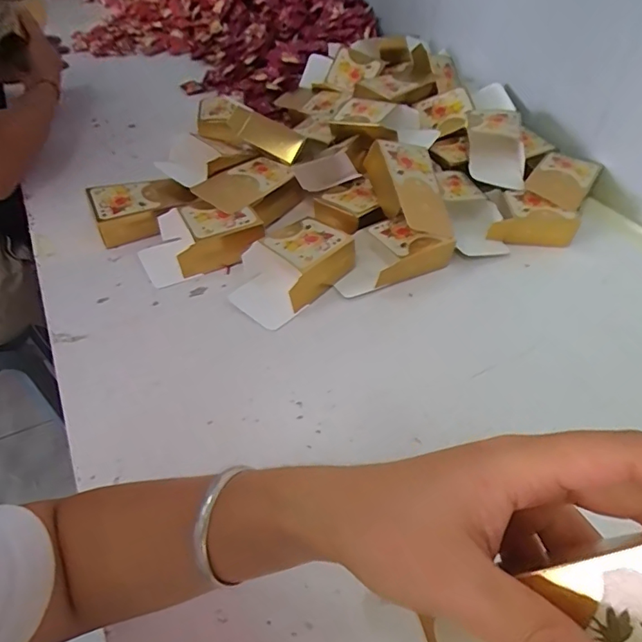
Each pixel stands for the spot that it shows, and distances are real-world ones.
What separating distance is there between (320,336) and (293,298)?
0.050m

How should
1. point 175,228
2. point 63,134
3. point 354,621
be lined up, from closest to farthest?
point 354,621, point 175,228, point 63,134

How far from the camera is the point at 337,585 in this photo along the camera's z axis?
328 mm

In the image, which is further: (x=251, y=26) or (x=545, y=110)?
(x=251, y=26)

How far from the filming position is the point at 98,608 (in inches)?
10.79

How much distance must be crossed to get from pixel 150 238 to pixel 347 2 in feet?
2.200

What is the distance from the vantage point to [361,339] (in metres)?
0.498

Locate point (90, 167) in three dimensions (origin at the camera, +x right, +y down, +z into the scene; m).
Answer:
(-0.336, -0.224, 0.721)

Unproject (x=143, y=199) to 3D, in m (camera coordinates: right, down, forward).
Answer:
(-0.217, -0.149, 0.605)

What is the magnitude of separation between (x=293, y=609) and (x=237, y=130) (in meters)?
0.563

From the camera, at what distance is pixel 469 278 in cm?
56.0

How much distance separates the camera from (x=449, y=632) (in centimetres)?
16.7

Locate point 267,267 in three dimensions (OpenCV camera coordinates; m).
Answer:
(-0.059, -0.059, 0.549)

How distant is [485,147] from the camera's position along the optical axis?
25.24 inches

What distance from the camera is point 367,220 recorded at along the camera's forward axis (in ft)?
1.886

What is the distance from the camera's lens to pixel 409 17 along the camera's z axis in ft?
3.031

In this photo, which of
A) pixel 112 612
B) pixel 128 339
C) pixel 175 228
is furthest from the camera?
pixel 175 228

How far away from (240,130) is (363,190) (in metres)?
0.191

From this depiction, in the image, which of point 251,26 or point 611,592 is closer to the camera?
point 611,592

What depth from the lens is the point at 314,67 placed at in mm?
863

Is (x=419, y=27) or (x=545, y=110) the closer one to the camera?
(x=545, y=110)

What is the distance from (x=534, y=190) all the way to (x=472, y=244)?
11.5 centimetres

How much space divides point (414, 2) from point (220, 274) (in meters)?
0.686
